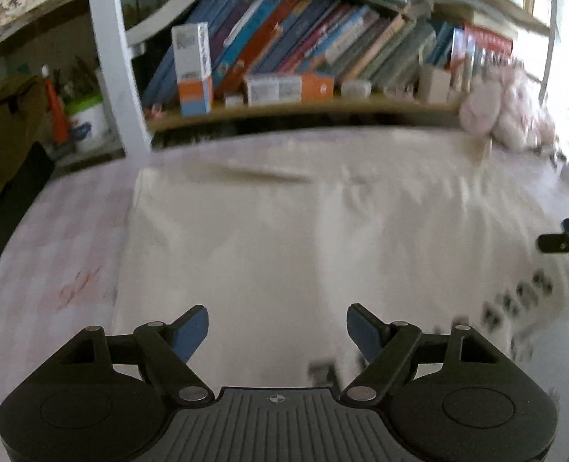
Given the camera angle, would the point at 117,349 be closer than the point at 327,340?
Yes

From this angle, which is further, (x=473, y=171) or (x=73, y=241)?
(x=473, y=171)

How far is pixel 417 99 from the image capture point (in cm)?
51.0

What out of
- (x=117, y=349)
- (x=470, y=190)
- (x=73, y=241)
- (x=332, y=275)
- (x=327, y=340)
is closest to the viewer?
(x=117, y=349)

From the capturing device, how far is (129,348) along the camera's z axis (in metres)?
0.081

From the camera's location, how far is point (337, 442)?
4.4 centimetres

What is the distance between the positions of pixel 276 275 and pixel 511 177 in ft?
1.733

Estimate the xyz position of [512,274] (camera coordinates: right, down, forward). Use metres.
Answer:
(0.279, 0.050, 0.266)

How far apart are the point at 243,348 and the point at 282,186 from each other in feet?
0.755

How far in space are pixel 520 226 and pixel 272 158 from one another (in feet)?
1.288

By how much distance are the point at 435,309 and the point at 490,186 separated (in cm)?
32.3

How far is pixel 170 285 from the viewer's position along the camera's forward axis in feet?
0.881

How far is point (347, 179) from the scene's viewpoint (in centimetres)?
39.5

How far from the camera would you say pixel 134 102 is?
358 millimetres

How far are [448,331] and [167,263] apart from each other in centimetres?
29.3

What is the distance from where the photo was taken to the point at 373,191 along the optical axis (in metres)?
0.377

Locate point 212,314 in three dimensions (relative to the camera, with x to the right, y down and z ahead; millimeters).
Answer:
(-65, 75, 245)

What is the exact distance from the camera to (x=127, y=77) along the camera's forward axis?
33.1cm

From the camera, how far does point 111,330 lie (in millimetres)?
229

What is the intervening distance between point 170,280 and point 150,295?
0.087 ft

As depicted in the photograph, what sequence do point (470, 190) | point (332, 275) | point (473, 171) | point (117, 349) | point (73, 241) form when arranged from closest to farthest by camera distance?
point (117, 349)
point (332, 275)
point (73, 241)
point (470, 190)
point (473, 171)

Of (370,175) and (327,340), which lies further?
(370,175)

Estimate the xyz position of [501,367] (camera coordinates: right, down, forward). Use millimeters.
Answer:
(62, 38, 58)
